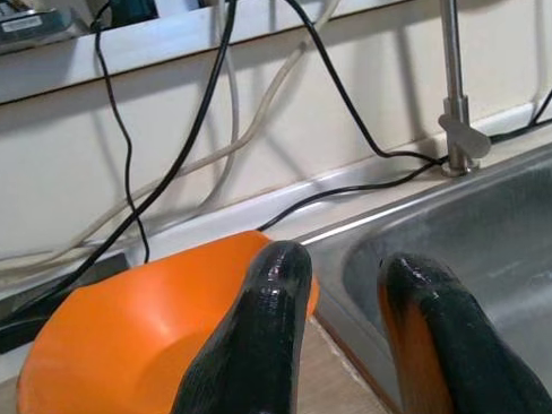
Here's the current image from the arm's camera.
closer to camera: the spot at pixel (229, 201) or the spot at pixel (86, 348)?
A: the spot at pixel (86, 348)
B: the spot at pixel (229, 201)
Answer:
A: the spot at pixel (86, 348)
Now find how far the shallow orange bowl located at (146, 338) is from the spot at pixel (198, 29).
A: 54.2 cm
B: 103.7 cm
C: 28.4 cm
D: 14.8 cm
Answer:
C: 28.4 cm
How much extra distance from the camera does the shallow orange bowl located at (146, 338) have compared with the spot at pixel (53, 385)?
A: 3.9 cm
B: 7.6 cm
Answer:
B: 7.6 cm
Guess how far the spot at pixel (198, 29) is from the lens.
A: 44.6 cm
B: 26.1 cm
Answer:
A: 44.6 cm
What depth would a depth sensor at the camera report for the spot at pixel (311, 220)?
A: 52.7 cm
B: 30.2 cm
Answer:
A: 52.7 cm
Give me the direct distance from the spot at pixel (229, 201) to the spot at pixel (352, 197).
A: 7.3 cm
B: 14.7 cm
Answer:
B: 14.7 cm
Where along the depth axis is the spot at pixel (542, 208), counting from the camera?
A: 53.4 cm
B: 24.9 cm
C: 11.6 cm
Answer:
A: 53.4 cm
